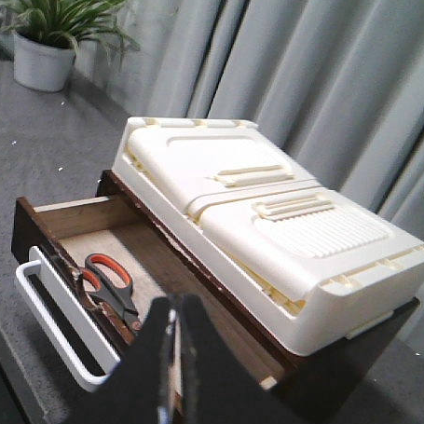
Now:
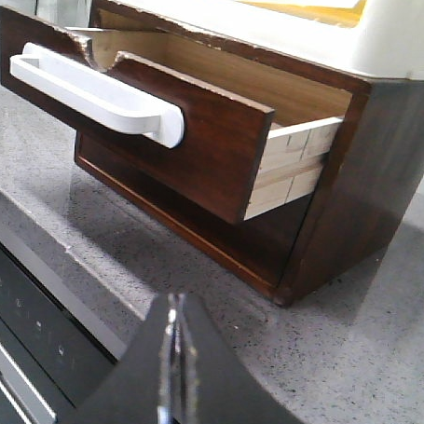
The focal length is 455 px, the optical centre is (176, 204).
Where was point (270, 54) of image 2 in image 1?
[230, 303]
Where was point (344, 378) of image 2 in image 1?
out of view
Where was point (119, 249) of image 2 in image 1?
hidden
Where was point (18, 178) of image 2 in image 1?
[18, 313]
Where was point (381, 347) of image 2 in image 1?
out of view
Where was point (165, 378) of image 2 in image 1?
on the gripper
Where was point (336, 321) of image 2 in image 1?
out of view
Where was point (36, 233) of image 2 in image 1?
[23, 385]
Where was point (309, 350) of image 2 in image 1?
out of view
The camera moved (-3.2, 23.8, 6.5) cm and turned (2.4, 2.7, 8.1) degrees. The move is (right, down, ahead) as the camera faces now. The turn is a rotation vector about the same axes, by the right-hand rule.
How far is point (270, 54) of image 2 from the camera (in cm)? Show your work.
In image 1: (230, 303)
Lens distortion: small
Corrected for the turn = (230, 303) rotated by (-2.4, -2.7, -8.1) degrees = (224, 315)
Parallax in y = 315 - 54 = 261 px
Pixels from centre = 315 - 204 = 111 px
Depth = (focal length * move down - pixels from centre * move ahead) / parallax = (455 * 23.8 - 111 * 6.5) / 261 = (10829 - 721.5) / 261 = 10107.5 / 261 = 38.7 cm
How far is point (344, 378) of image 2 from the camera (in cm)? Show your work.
In image 1: out of view, so can't triangulate
Estimated depth: about 35.5 cm
